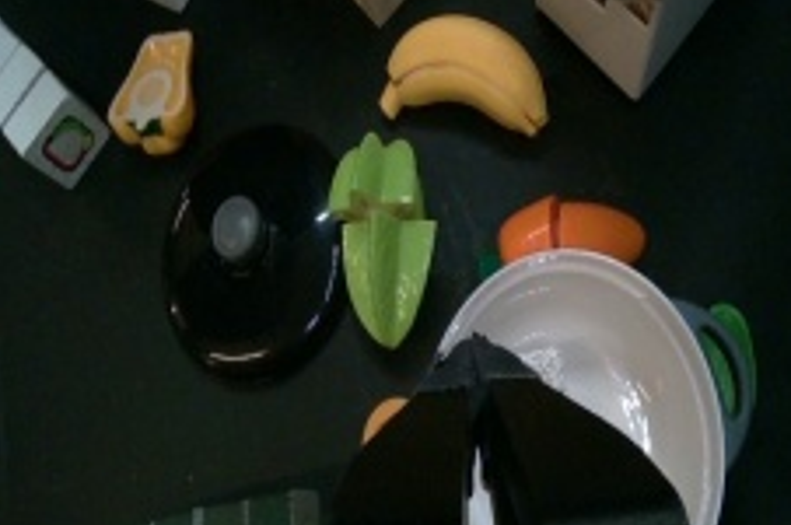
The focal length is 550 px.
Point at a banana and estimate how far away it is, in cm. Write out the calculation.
Pixel: (463, 71)
Edge pixels: (391, 61), (541, 81)
Span in the image = √((541 - 391)² + (81 - 61)²) = 151 px
Real span ≈ 8.4 cm
Distance = focal length · real span / span in the image = 550 · 8.4 / 151 = 30.6 cm
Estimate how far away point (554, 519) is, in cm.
7.4
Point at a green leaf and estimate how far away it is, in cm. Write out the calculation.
Pixel: (383, 232)
Edge pixels: (346, 248), (435, 231)
Span in the image = √((435 - 346)² + (248 - 231)²) = 91 px
Real span ≈ 4.5 cm
Distance = focal length · real span / span in the image = 550 · 4.5 / 91 = 27.2 cm
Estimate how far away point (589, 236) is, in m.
0.25
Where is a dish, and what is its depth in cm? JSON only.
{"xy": [610, 379], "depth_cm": 24.8}
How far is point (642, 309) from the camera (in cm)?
22.6
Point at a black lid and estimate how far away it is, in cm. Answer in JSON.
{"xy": [246, 246], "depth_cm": 28.1}
